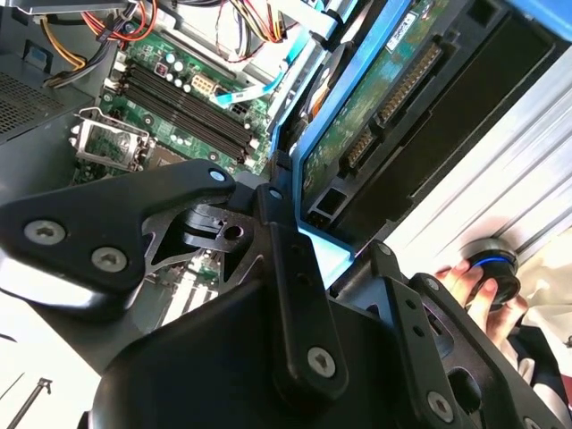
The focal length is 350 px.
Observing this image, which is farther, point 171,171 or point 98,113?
point 98,113

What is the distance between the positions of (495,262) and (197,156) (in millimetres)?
359

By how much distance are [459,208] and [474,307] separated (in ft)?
0.375

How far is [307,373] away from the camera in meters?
0.061

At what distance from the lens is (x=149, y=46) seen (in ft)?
1.063

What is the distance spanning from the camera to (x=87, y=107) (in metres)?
0.354

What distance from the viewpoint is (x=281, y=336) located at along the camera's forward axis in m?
0.068

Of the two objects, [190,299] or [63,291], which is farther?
[190,299]

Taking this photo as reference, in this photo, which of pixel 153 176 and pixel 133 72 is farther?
pixel 133 72

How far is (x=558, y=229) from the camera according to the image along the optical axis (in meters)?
0.413

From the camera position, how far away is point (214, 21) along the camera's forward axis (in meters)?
0.318

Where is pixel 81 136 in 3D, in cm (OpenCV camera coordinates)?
(-20.2, -7.6, 34.9)

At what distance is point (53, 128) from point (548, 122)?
475 mm

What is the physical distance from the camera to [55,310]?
0.064m

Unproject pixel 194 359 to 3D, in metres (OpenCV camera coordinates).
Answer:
(-0.016, 0.026, 0.061)

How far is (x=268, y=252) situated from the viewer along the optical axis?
0.296 feet
